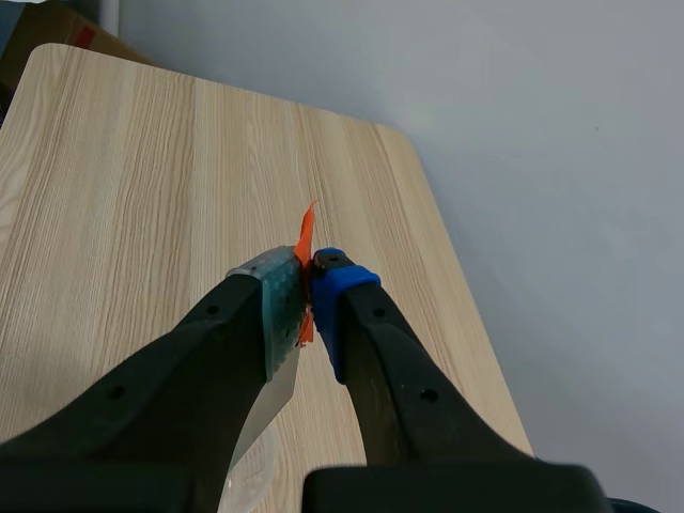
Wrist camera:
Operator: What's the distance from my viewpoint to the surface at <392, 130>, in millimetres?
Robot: approx. 787 mm
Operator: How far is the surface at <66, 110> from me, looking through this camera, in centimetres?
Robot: approx. 50.2 cm
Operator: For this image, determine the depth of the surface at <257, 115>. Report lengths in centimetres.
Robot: approx. 64.6 cm
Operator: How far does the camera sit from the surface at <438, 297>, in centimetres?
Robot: approx. 58.8 cm
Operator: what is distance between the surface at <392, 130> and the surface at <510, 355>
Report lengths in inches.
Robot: approx. 25.5 in
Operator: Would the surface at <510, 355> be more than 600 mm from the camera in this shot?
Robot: yes
